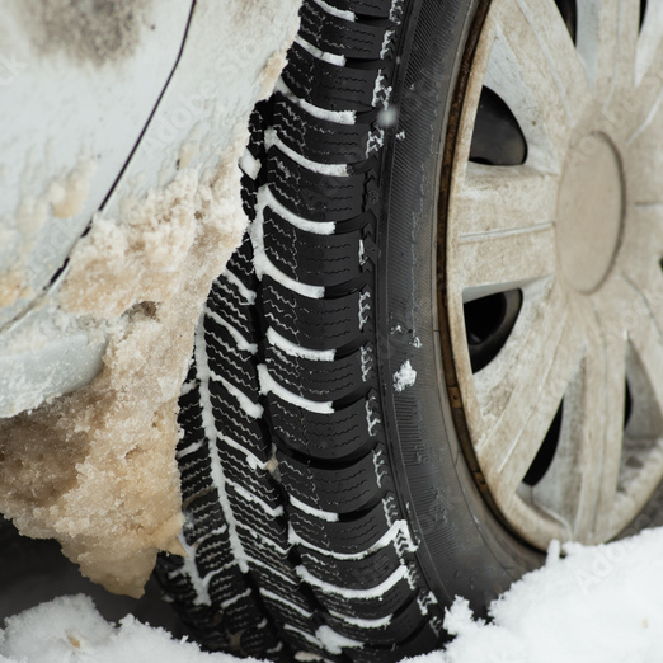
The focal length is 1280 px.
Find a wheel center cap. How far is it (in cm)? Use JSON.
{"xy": [589, 212], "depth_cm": 75.9}
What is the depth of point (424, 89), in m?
0.61
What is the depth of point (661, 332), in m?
0.84
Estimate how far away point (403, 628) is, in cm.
67.8
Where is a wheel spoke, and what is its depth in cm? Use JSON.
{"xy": [589, 435], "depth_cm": 77.6}
